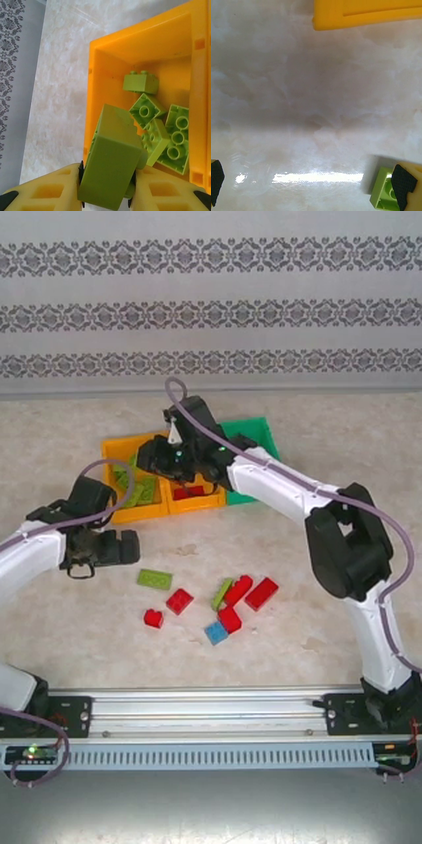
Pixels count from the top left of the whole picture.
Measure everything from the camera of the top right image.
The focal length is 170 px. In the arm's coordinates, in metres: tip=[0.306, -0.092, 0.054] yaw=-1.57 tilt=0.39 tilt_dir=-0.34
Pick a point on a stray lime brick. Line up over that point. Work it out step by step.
Stray lime brick: at (383, 193)
Spot straight below the gripper: (299, 145)
Gap right in the picture ≈ 0.068 m
Gap up in the picture ≈ -0.041 m
Picture right, in the arm's axes = (cos(yaw), sin(yaw)) = (cos(-1.57), sin(-1.57)) = (0.001, -1.000)
Picture up, in the arm's axes = (-sin(yaw), cos(yaw)) = (1.000, 0.001)
Move = gap right × picture right + gap up × picture up = 0.068 × (0.001, -1.000) + (-0.041) × (1.000, 0.001) = (-0.041, -0.068) m
New position = tip + move = (0.306, -0.092) + (-0.041, -0.068) = (0.265, -0.160) m
Distance to move = √((-0.041)² + (-0.068)²) = 0.079 m
Lined up before the move (within 0.02 m)? 0.079 ≥ 0.02, so no
